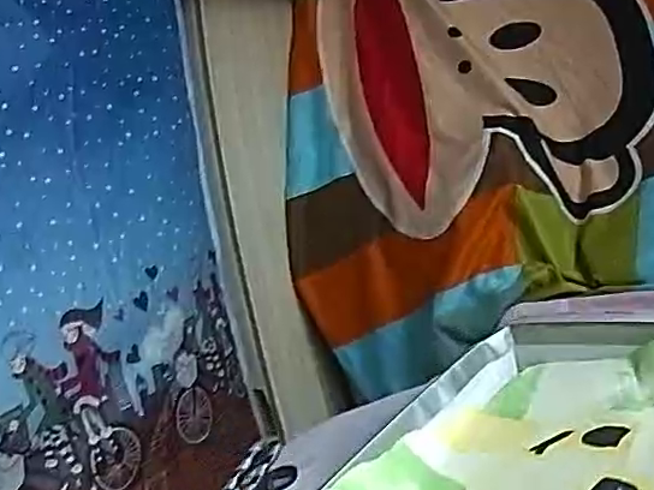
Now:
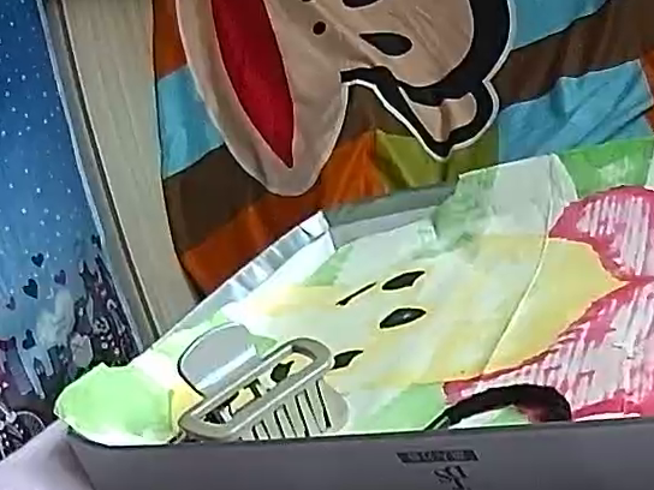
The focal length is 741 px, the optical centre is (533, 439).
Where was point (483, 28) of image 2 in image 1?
[632, 89]
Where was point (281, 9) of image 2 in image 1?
[427, 41]
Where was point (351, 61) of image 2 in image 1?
[494, 106]
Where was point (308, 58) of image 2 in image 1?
[450, 96]
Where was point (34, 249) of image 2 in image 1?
[149, 260]
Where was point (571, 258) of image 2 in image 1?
out of view
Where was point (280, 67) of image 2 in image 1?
[421, 103]
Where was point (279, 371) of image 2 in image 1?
out of view
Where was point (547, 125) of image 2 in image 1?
out of view
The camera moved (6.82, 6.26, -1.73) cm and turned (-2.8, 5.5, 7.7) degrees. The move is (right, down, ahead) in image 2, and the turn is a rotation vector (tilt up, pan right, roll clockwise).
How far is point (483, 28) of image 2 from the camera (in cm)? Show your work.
In image 1: (632, 89)
Lens distortion: too large to triangulate
Depth by eye ≈ 126.5 cm
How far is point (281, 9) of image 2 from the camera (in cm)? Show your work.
In image 1: (427, 41)
Lens distortion: too large to triangulate
Depth by eye ≈ 119.1 cm
